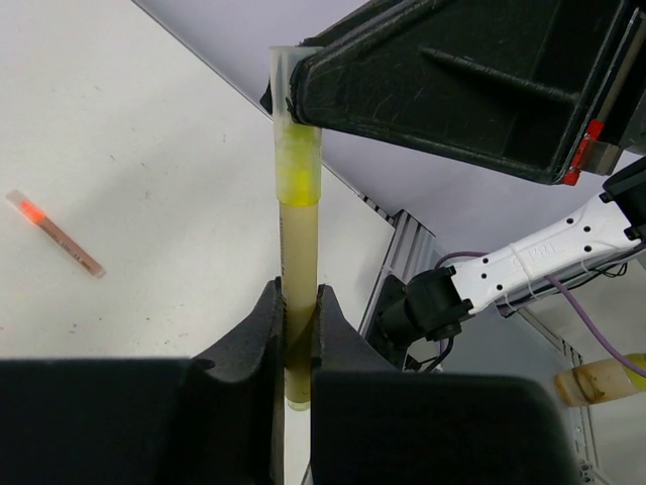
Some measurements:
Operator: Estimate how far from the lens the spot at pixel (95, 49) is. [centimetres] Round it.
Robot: Estimated at 56 centimetres.
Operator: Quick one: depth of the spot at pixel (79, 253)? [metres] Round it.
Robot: Roughly 0.41 metres.
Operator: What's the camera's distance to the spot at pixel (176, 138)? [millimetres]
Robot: Around 566 millimetres.
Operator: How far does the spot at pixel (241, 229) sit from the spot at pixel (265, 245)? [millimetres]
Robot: Estimated: 40 millimetres.
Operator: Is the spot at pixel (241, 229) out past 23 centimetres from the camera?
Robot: Yes.
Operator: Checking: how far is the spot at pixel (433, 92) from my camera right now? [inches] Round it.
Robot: Roughly 4 inches.
